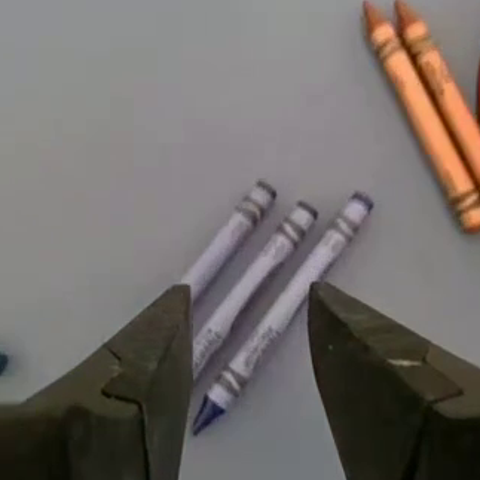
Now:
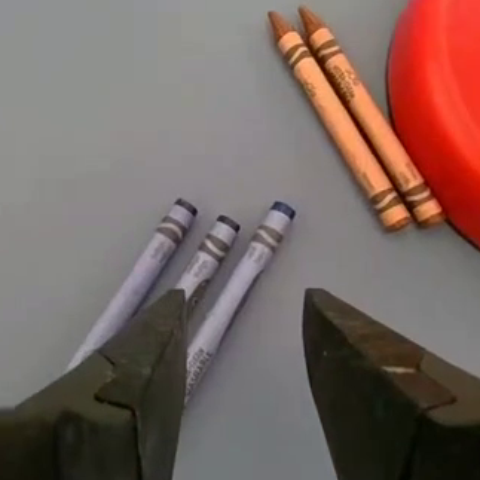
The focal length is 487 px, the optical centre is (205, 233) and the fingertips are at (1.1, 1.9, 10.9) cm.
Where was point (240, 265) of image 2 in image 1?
[314, 251]
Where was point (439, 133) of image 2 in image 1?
out of view
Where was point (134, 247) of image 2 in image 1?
[213, 222]
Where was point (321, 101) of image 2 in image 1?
[410, 97]
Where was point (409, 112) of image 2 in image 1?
out of view
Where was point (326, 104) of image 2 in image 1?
[414, 100]
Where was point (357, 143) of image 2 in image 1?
[443, 141]
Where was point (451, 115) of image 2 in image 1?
out of view
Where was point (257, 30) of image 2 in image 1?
[351, 19]
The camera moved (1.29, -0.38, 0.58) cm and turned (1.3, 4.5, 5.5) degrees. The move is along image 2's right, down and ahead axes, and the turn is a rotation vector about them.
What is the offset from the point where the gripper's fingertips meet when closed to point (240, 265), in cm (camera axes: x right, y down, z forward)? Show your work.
Match in image 1: (314, 251)
Lens distortion: small
Without the rotation = (314, 251) rotated by (-1.3, -4.5, -5.5) degrees = (276, 253)
Parallax in x = 276 - 240 = 36 px
Pixels from centre = 276 - 205 = 71 px
Depth = (focal length × move right - pixels from centre × move ahead) / parallax = (487 × 1.29 - 71 × 0.58) / 36 = (628.23 - 41.18) / 36 = 587.05 / 36 = 16.3 cm
Right of the camera = (x - centre x) × depth / focal length = (240 - 205) × 16.3 / 487 = 1.2 cm
Down from the camera = (y - centre y) × depth / focal length = (265 - 233) × 16.3 / 487 = 1.1 cm
Offset = (right, down, depth) - fingertips = (1.2, 1.1, 16.3) - (1.1, 1.9, 10.9) = (0.1, -0.8, 5.4) cm
Would the fingertips close on that exact spot? no
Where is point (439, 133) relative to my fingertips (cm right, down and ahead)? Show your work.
Match in image 1: out of view, so can't triangulate
Estimated depth ≈ 15.2 cm
Right of the camera = (x - centre x) × depth / focal length = (439 - 205) × 15.2 / 487 = 7.3 cm
Down from the camera = (y - centre y) × depth / focal length = (133 - 233) × 15.2 / 487 = -3.1 cm
Offset = (right, down, depth) - fingertips = (7.3, -3.1, 15.2) - (1.1, 1.9, 10.9) = (6.2, -5.0, 4.3) cm
Would the fingertips close on that exact spot? no
